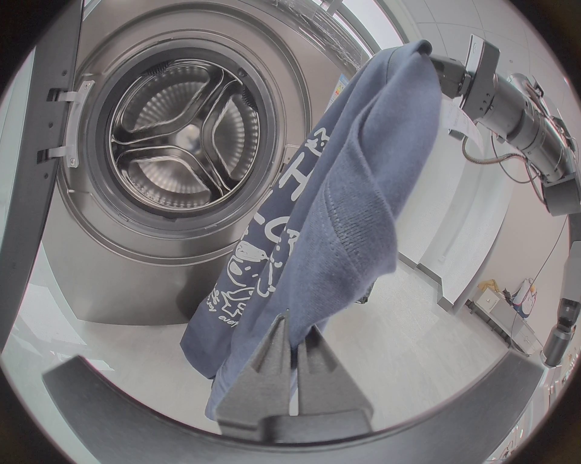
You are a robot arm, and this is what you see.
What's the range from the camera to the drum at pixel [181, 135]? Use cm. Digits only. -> 36.7
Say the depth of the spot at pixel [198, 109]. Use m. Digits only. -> 0.351
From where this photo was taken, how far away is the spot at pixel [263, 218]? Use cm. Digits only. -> 15.4
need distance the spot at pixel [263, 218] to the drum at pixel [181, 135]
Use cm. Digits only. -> 46.0
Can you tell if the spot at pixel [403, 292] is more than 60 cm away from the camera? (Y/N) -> Y
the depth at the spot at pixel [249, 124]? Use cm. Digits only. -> 47.1
